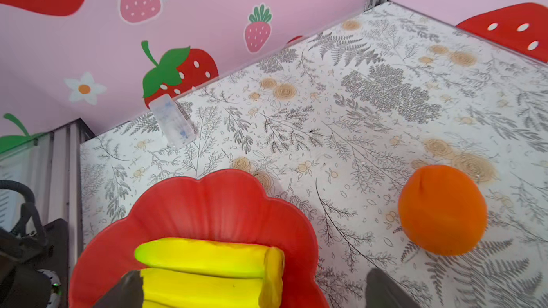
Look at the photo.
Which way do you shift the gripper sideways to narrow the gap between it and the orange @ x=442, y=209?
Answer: right
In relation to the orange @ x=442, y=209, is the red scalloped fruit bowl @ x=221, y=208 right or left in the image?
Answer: left
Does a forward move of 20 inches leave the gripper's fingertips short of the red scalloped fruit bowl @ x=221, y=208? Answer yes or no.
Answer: No.
